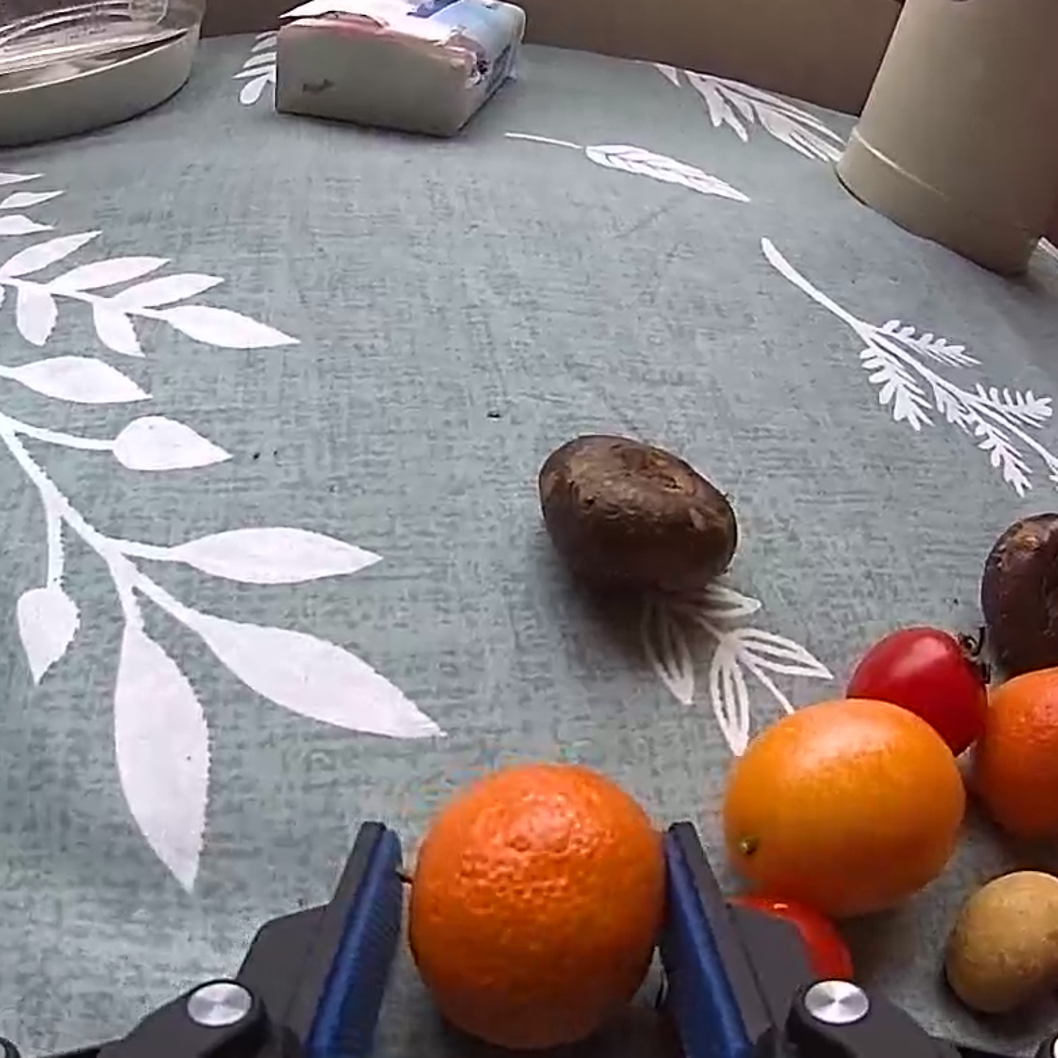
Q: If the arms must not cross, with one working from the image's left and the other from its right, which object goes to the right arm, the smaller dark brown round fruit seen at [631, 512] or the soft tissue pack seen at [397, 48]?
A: the smaller dark brown round fruit
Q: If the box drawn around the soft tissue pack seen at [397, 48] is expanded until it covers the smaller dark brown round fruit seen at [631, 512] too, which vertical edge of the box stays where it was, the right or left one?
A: left
